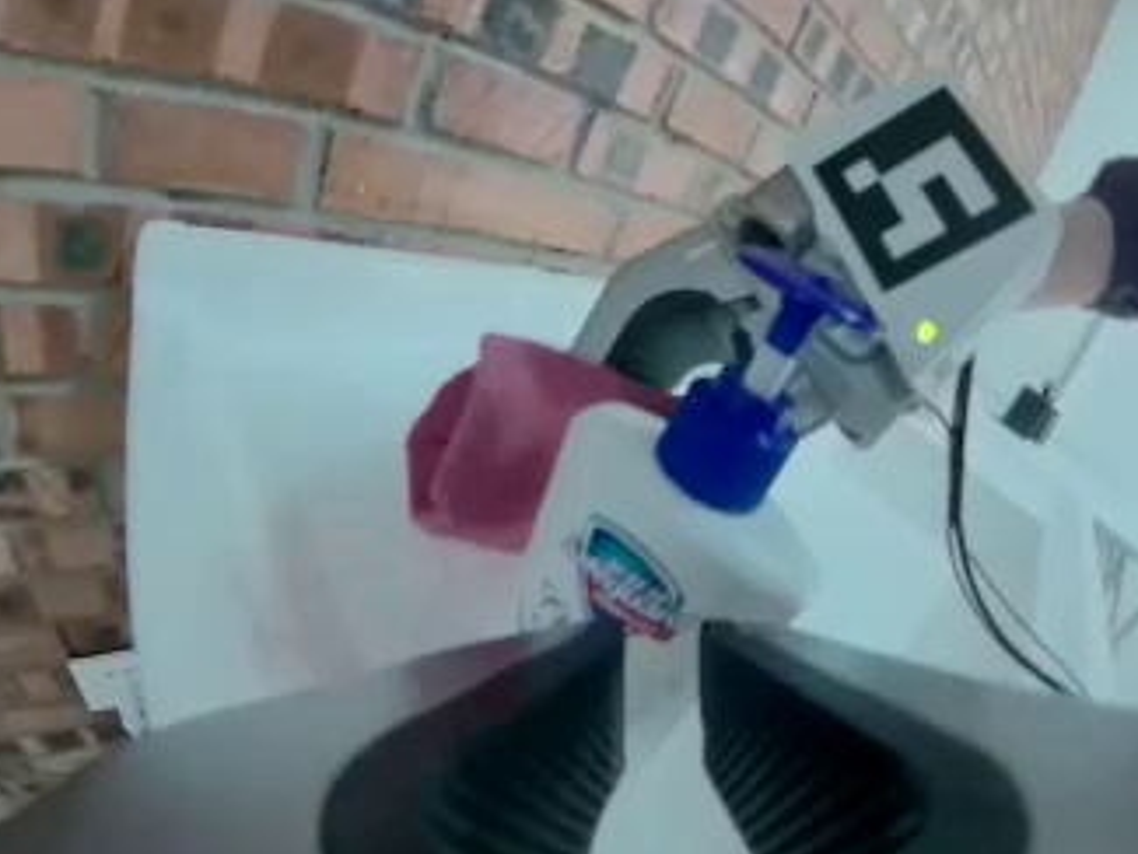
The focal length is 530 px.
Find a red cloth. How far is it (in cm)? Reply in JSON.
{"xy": [484, 442], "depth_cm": 16.2}
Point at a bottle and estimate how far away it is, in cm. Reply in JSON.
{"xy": [663, 533], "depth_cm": 12.5}
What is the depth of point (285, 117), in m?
0.241
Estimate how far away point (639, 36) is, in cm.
35.2
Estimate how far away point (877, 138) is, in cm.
15.3
